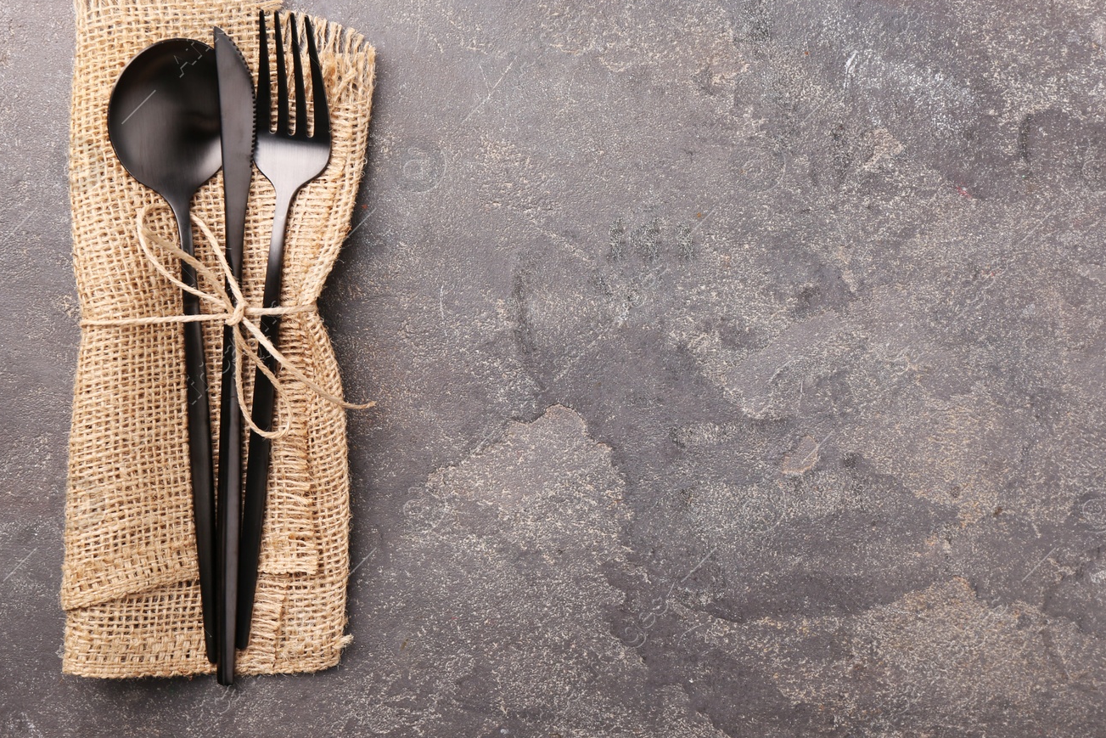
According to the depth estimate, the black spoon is 309 millimetres from the camera.
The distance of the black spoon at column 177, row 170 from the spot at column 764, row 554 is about 243 millimetres.
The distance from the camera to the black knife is 312 millimetres.
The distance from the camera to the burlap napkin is 307 millimetres.
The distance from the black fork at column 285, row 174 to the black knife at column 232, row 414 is 83 millimetres.
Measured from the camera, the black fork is 314 millimetres away.
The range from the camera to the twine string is 300 millimetres.
